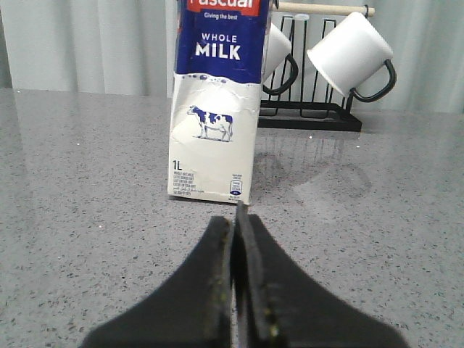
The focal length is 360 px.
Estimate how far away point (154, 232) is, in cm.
27.7
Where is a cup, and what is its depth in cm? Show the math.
Position in the image: (353, 51)
Edge pixels: (330, 31), (385, 94)
Apparent size = √((385 − 330)² + (94 − 31)²) = 84 px
Real size ≈ 11.8 cm
Distance = focal length × real size / apparent size = 360 × 11.8 / 84 = 50.6 cm
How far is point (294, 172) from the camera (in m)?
0.40
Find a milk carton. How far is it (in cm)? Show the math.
Position in the image: (221, 36)
Edge pixels: (173, 96), (259, 102)
Apparent size = √((259 − 173)² + (102 − 96)²) = 86 px
Real size ≈ 7.0 cm
Distance = focal length × real size / apparent size = 360 × 7.0 / 86 = 29.3 cm
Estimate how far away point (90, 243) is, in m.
0.26
